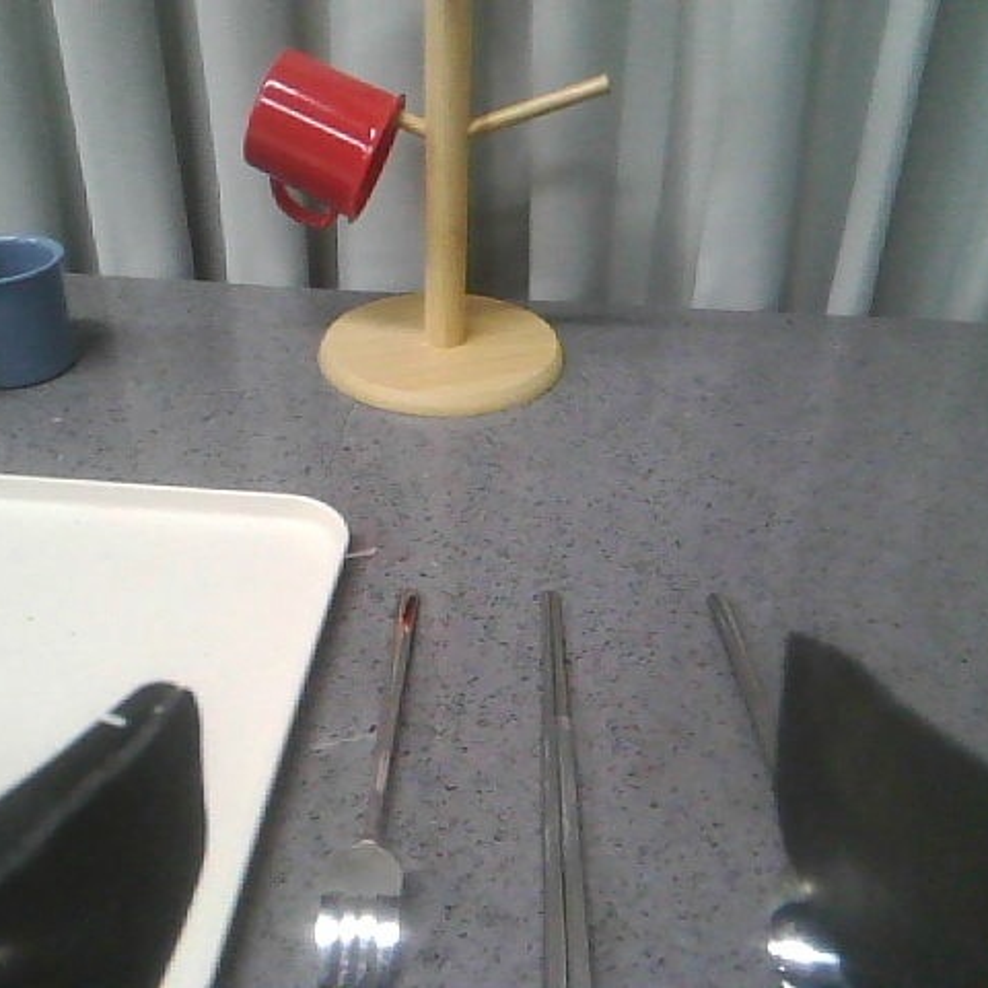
- How much lateral travel brings the tool tip in line with the tray at [54, 600]?
- left by 181mm
- How far left/right must the TCP travel to sit in line with the fork at [375, 822]?
- left by 38mm
- vertical distance from gripper axis to the fork at [375, 822] (end-effector frame)?
- down by 156mm
- If the gripper moves 100mm in the direction it points, is it still short of the tray at [54, 600], or not? (Y/N)
- Y
- Report the distance the fork at [375, 822] lies ahead of the fingertips along the gripper's heading.
- 176mm
